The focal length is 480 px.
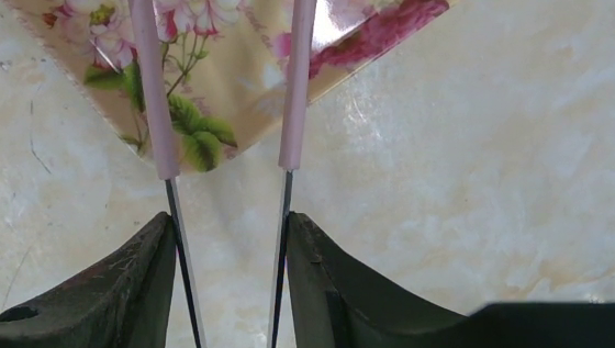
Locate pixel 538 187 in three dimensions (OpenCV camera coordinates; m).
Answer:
(0.103, 0.006, 0.227)

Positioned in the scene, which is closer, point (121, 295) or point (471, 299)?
point (121, 295)

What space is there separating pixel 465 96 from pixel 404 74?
0.093 ft

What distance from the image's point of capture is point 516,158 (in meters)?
0.22

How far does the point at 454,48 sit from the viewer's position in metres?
0.20

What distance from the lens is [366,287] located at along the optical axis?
9.1 centimetres

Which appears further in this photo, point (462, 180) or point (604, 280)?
point (604, 280)

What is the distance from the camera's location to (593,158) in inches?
8.95

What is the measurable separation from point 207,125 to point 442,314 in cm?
12.9

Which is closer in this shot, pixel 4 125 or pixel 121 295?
pixel 121 295

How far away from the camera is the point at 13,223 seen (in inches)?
7.33

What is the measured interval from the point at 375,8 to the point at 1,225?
17.5 cm

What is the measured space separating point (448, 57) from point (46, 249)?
0.611 feet

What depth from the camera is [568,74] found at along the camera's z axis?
0.689ft

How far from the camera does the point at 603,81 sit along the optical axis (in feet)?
0.70

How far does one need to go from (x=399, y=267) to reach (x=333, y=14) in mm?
119

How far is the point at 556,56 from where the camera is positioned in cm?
20.6

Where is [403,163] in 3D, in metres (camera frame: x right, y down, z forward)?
(0.040, -0.005, 0.210)

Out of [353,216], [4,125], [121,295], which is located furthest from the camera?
[353,216]

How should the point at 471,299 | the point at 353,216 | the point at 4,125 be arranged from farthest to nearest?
the point at 471,299 → the point at 353,216 → the point at 4,125

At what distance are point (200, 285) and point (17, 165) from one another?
94 mm

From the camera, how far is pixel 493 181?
0.729 feet

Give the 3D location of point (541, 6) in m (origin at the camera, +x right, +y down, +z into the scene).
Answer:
(0.092, -0.067, 0.197)
